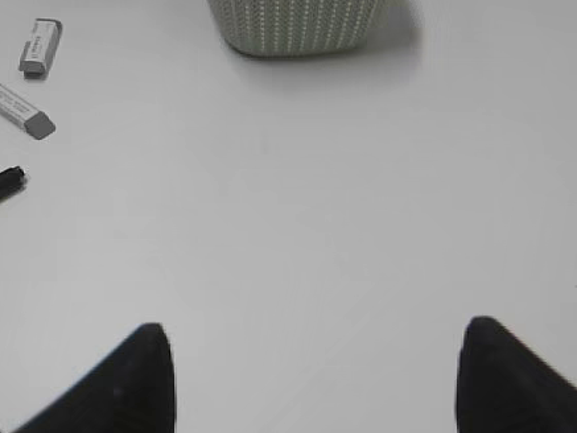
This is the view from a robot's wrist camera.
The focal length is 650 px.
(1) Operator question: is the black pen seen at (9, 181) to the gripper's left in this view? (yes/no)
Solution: Yes.
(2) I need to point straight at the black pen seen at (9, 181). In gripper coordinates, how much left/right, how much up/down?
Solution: 18.6 centimeters to the left, then 6.2 centimeters down.
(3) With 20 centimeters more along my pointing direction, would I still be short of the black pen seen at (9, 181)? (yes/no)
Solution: Yes.
